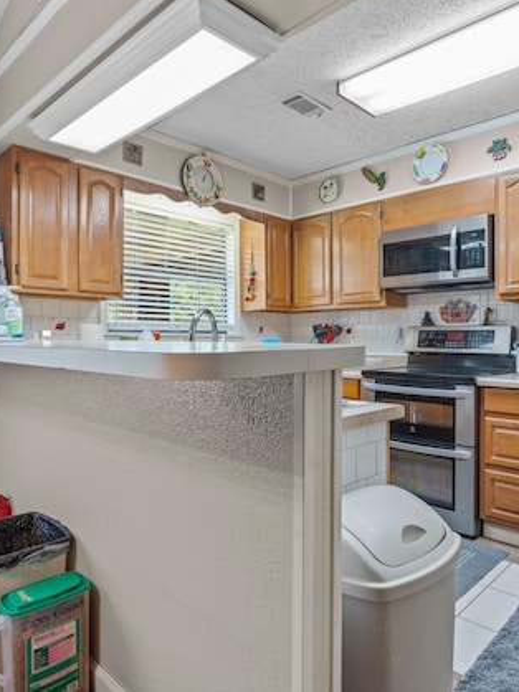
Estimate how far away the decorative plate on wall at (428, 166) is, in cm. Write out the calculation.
Edge pixels: (430, 144), (430, 184)
Actual span ≈ 28.7 cm
Span in the image = 184 - 144 = 40 px
Focal length ≈ 470 px
Depth = focal length * actual span / span in the image = 470 * 28.7 / 40 = 337.2 cm
